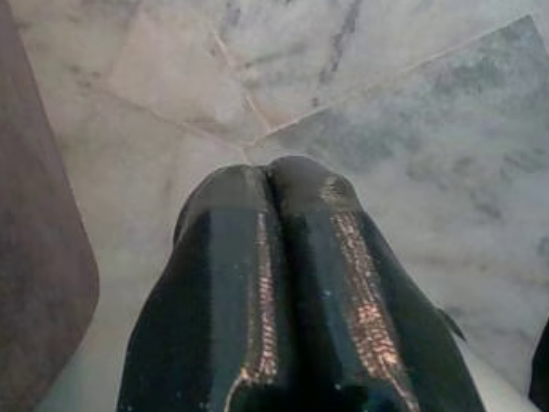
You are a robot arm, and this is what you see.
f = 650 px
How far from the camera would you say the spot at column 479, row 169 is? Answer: Approx. 65.5 cm
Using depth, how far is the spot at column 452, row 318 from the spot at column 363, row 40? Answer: Approx. 29.2 cm
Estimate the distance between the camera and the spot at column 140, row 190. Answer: Approx. 64.7 cm
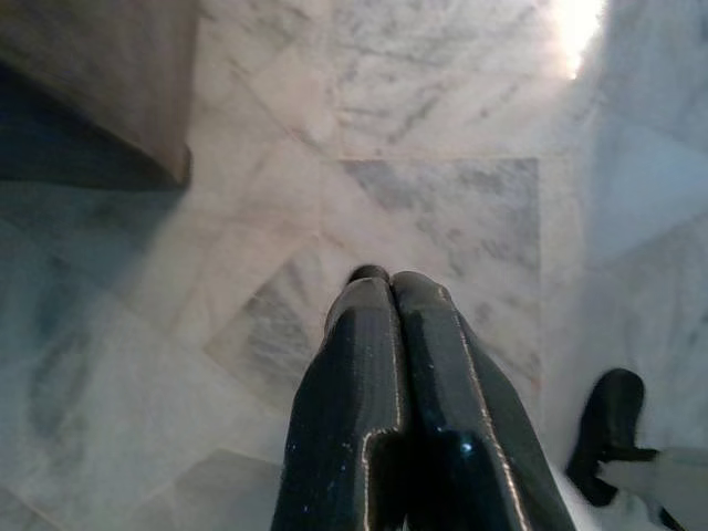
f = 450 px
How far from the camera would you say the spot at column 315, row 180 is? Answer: Approx. 63.6 cm
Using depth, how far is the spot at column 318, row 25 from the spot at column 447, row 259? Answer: Approx. 38.3 cm
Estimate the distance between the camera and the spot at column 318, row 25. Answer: Approx. 63.6 cm
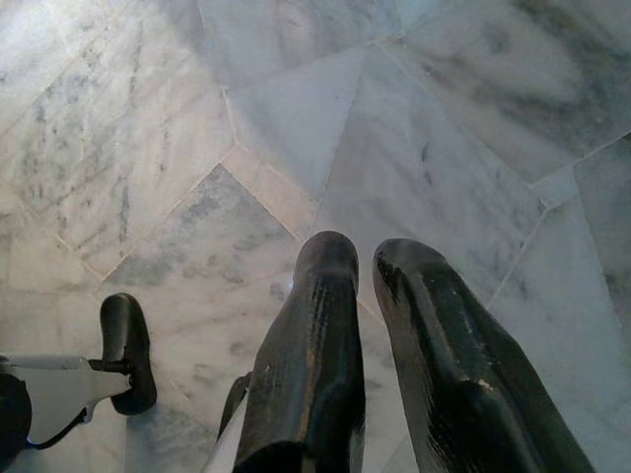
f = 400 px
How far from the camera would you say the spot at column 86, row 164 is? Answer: Approx. 67.9 cm
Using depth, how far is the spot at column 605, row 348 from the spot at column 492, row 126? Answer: Approx. 39.5 cm
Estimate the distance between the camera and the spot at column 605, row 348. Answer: Approx. 61.8 cm
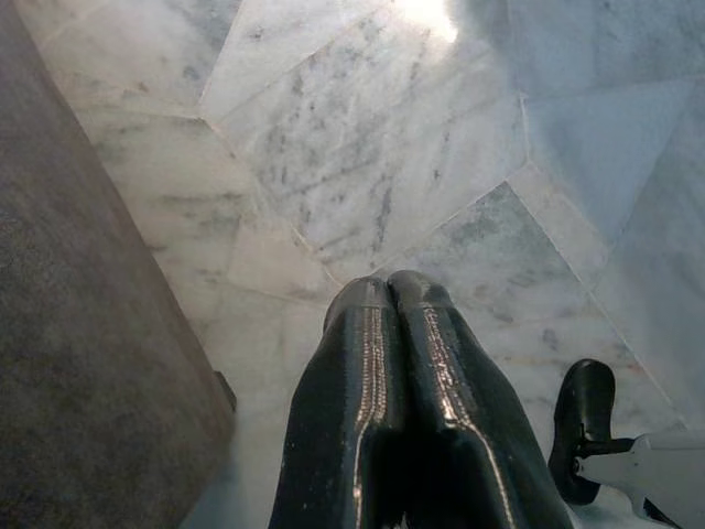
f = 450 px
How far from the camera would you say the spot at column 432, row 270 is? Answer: Approx. 64.1 cm
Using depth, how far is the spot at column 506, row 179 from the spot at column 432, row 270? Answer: Approx. 17.1 cm
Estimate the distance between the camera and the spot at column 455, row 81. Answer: Approx. 65.3 cm
